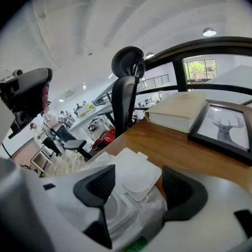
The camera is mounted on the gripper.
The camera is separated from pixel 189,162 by 9.4 cm.
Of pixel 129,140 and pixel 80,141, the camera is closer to pixel 129,140.
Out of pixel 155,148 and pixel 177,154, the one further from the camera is pixel 155,148.
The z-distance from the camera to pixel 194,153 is 9.9 cm.
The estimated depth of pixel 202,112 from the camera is 15.6 cm.
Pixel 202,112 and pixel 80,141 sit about 65.2 cm from each other.
